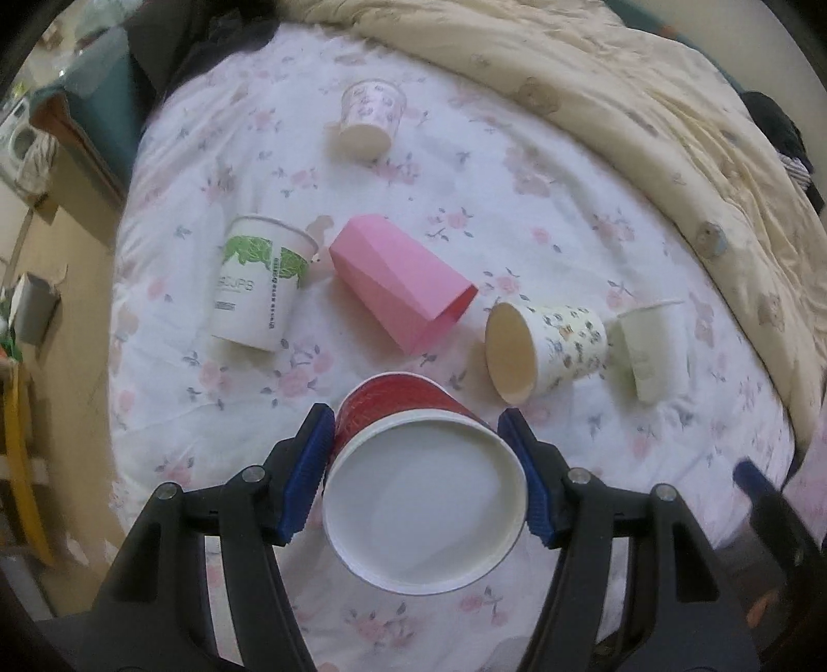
[request] Which way does the green-print cup at (259, 285) travel if it's shoved outward, away from the photo's middle, right or left?
a) right
b) left
[reply] b
[request] Seen from the camera, does reaching the white cup at (654, 357) from its right put the hand between the pink faceted cup at (398, 285) and the white cup at (654, 357)?
a) no
b) yes
[reply] a
[request] In a selfie-style mirrored version of this photo, is the white cup at (654, 357) on the left side?
a) yes
b) no
[reply] a
[request] In photo terms, if a rope tied to the cartoon-print cup at (548, 352) is pulled rightwards, does the cartoon-print cup at (548, 352) move away from the centre or toward the centre?
a) away from the centre
b) toward the centre
[reply] a
[request] If I tell a helper to swap the cartoon-print cup at (548, 352) with the small floral cup at (370, 124), in which direction would they carry the cartoon-print cup at (548, 352) across the image, left or right?
a) right
b) left
[reply] b
